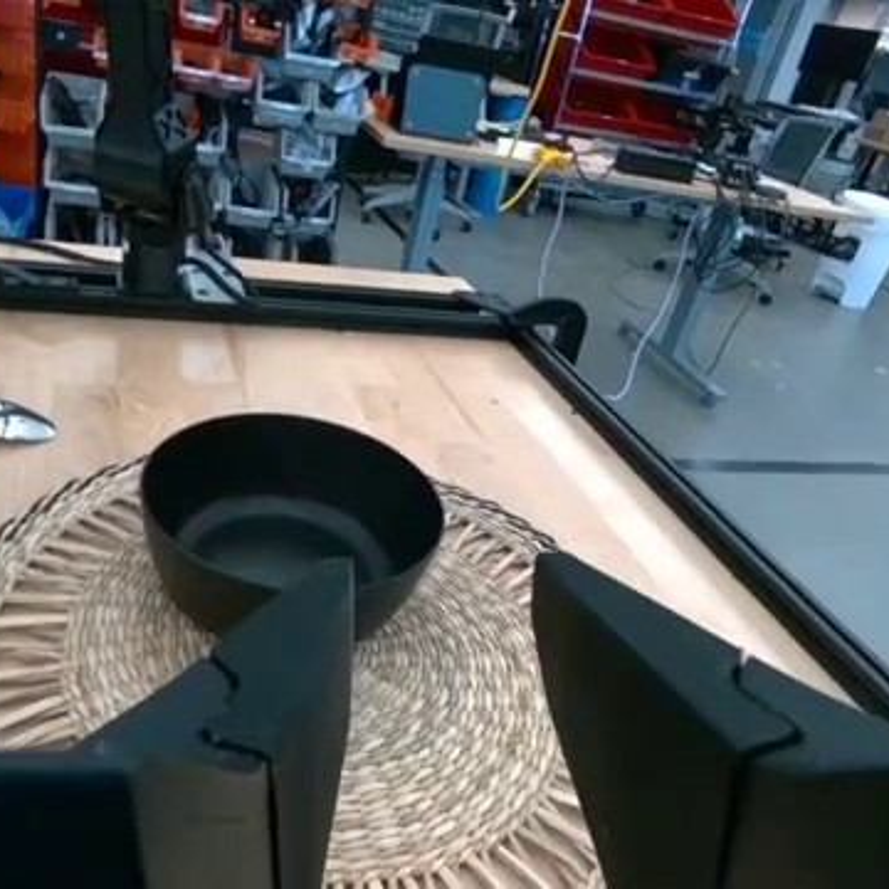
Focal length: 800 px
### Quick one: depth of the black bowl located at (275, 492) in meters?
0.495 m.

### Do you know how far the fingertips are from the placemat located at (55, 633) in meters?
The gap is 0.325 m.

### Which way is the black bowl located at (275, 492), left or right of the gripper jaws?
That's left.

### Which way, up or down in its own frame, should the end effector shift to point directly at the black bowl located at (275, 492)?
It's down in the gripper's frame.

